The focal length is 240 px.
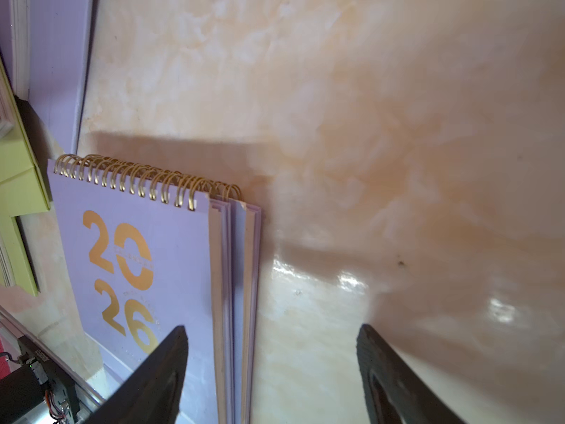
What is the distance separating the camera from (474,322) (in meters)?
0.09

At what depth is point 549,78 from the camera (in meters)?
0.07

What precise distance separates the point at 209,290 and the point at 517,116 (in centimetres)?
12.2

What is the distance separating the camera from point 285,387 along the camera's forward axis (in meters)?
0.14

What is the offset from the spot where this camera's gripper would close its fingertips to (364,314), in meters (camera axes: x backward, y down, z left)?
(-0.009, -0.007, -0.040)

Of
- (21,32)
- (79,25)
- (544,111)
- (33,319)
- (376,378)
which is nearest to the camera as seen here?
(544,111)

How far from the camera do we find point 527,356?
0.274 feet

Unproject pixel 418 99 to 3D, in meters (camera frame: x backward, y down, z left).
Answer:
(-0.080, -0.035, -0.045)

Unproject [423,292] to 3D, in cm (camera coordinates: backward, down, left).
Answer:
(-9.3, 2.8, -5.2)

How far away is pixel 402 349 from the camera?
10.1 centimetres

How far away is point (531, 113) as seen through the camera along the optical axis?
7.0 centimetres

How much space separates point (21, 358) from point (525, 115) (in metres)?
0.66

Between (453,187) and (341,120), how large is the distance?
4.3 centimetres

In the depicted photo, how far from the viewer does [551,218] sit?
73mm

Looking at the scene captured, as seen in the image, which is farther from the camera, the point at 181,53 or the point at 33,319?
the point at 33,319

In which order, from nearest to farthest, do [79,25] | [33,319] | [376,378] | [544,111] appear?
[544,111] → [376,378] → [79,25] → [33,319]

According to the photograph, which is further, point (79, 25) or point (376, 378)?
point (79, 25)

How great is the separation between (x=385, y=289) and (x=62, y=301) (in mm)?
369

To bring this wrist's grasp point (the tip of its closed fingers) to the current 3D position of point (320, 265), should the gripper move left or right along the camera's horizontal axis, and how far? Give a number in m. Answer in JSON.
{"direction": "right", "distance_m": 0.022}

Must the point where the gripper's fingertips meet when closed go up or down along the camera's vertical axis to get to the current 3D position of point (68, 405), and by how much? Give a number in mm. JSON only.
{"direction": "down", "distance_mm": 205}

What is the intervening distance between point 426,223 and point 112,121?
19.2 centimetres

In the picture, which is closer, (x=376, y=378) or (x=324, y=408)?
(x=376, y=378)

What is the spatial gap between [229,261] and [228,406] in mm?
84

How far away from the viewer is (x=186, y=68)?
0.12 meters

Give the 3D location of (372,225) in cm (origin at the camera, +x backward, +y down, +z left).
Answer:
(-9.6, 0.5, -3.5)

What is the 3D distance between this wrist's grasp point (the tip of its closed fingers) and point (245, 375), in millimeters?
56

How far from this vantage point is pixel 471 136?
0.251ft
